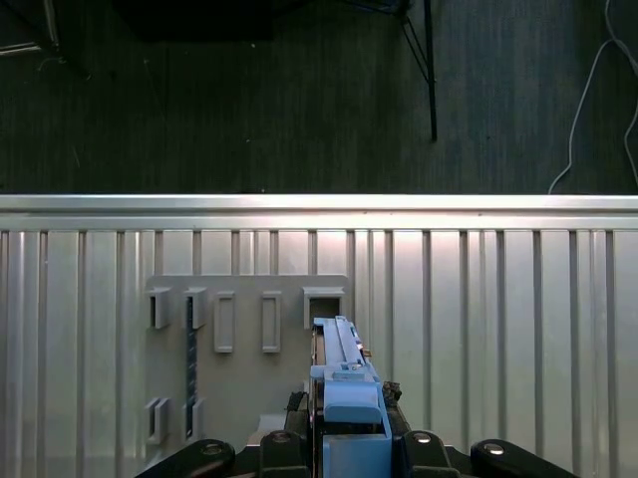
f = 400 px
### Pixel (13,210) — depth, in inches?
approx. 15.9 inches

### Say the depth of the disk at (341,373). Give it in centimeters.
approx. 14.1 centimeters

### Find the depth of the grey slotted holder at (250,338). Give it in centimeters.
approx. 39.6 centimeters

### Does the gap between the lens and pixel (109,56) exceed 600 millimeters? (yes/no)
yes

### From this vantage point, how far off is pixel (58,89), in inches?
approx. 47.9 inches

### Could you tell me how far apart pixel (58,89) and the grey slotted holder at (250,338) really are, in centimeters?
approx. 125.1 centimeters

